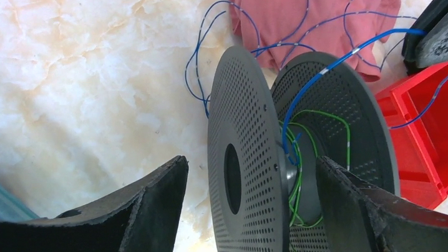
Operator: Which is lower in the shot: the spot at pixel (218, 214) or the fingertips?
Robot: the spot at pixel (218, 214)
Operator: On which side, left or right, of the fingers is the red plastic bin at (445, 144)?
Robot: right
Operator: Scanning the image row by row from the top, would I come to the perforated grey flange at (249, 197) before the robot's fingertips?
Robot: no
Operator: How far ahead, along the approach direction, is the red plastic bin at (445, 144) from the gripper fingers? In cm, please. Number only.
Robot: 15.6
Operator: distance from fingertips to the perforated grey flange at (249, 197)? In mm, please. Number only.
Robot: 23
